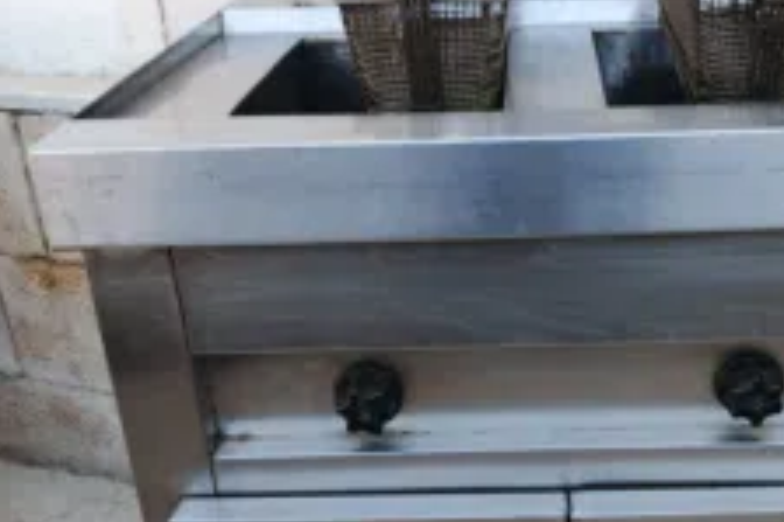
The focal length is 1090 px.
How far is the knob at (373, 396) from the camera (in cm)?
106.1
